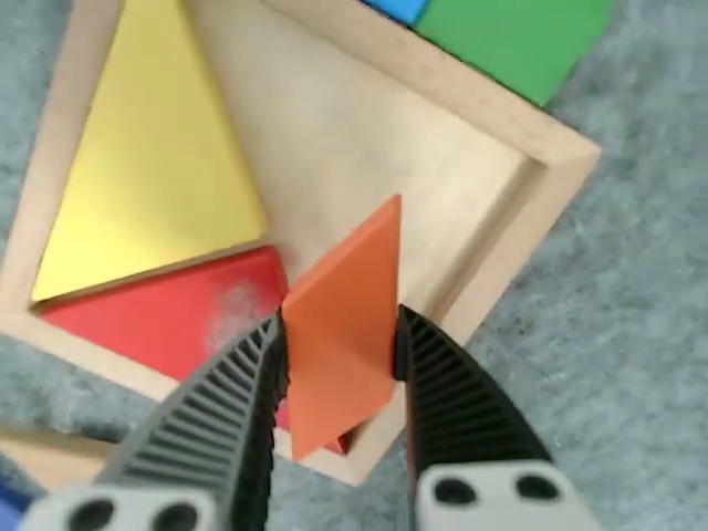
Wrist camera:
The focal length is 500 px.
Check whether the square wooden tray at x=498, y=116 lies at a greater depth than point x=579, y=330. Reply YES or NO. NO
